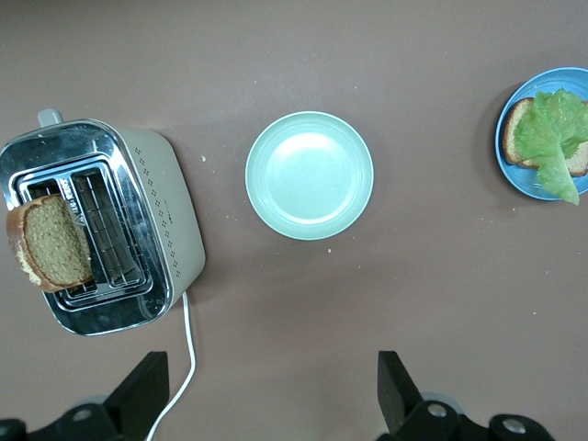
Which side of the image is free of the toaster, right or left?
Right.
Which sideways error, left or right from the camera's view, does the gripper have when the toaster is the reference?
Right.
